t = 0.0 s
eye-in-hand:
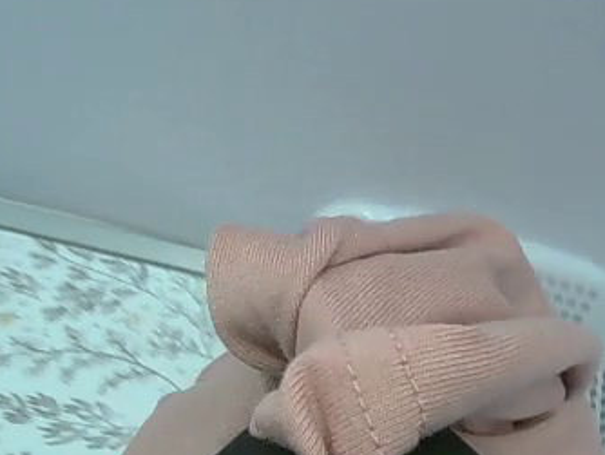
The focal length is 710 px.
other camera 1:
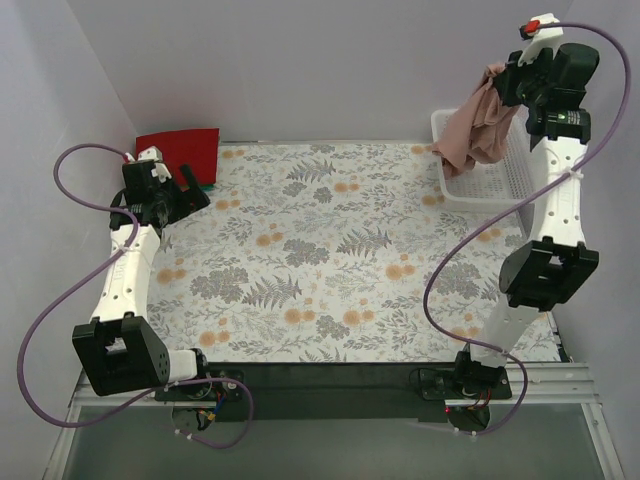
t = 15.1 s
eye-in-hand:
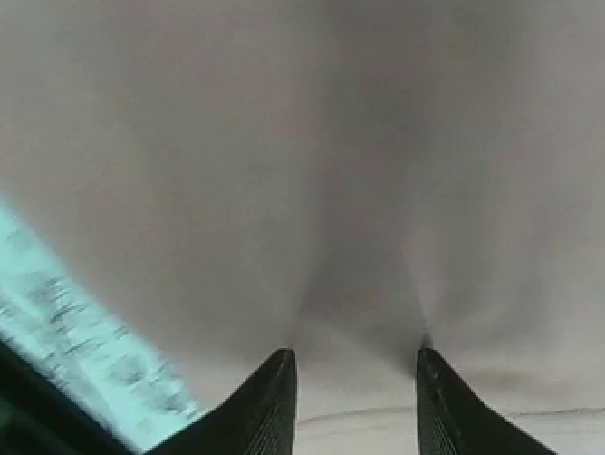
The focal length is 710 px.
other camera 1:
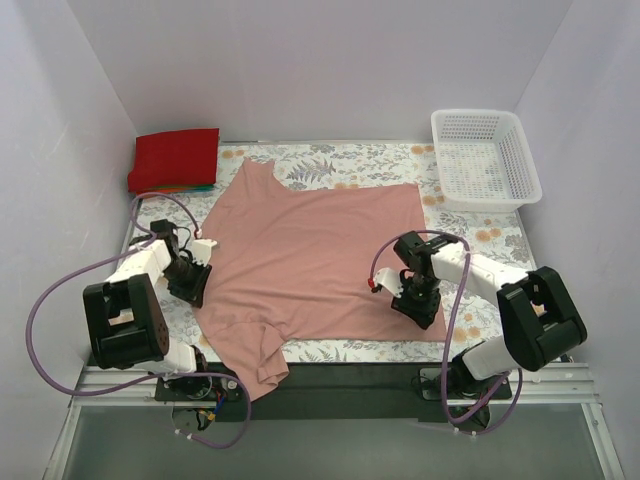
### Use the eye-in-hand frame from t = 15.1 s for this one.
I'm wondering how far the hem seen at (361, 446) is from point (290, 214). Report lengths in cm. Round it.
8

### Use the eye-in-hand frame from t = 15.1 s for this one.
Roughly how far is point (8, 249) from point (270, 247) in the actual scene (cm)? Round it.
6

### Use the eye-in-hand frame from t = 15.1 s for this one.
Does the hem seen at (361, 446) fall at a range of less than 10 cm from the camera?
no

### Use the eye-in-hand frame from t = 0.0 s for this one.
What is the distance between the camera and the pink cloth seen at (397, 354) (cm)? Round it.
9

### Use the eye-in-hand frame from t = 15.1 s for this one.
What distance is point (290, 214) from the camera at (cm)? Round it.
13

